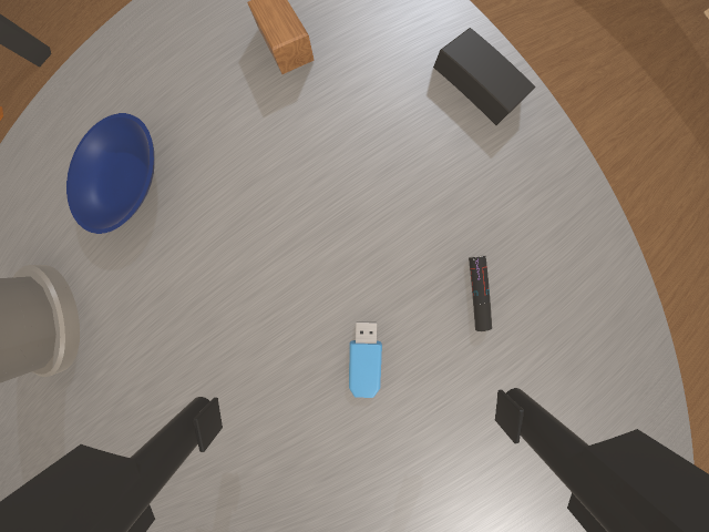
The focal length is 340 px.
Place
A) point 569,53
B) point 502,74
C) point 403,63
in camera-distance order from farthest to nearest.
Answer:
point 569,53 → point 403,63 → point 502,74

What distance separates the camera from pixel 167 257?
0.199 m

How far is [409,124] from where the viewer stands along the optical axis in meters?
0.197

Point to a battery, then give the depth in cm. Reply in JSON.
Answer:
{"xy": [481, 293], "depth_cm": 18.8}

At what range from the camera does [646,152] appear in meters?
0.825

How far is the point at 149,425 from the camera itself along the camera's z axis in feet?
0.662

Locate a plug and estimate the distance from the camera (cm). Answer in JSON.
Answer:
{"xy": [365, 360], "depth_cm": 19.0}

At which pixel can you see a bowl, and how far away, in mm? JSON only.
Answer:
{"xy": [110, 173], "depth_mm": 195}

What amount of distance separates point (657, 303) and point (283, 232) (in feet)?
0.941

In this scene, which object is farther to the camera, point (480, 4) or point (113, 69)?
point (480, 4)

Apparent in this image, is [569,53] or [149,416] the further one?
[569,53]

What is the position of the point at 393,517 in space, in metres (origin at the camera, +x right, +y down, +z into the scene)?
(0.028, 0.181, 0.201)

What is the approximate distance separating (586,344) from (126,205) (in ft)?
1.082

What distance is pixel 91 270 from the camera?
7.88 inches

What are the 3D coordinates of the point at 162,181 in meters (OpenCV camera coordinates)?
(-0.127, -0.056, 0.198)

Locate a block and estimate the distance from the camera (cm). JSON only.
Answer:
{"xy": [483, 75], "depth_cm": 17.2}

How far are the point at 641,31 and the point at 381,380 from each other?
5.470ft

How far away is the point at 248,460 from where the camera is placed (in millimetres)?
201

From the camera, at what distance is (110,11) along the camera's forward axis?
0.830m

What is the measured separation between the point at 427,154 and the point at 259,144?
10.2cm

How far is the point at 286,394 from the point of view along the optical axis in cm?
20.0
